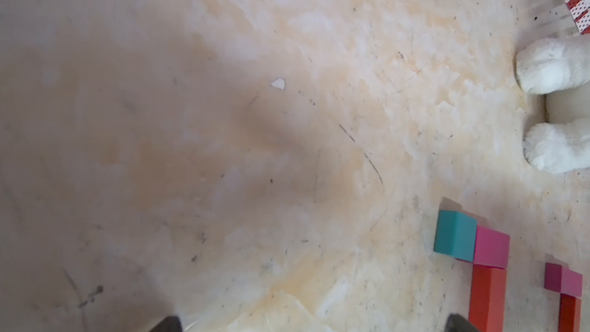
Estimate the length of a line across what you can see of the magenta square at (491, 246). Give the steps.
Physical span ≈ 2.8 cm
Edges: (489, 266), (493, 230)
Apparent span = √((493 − 489)² + (266 − 230)²) = 36 px
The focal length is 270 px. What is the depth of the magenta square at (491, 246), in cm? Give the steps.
Depth = focal length × physical span / apparent span = 270 × 2.8 / 36 = 21.0 cm
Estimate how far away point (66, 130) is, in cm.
8.9
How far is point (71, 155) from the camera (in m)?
0.089
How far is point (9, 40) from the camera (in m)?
0.082
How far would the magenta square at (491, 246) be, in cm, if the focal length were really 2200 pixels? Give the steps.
Depth = focal length × physical span / apparent span = 2200 × 2.8 / 36 = 171.1 cm
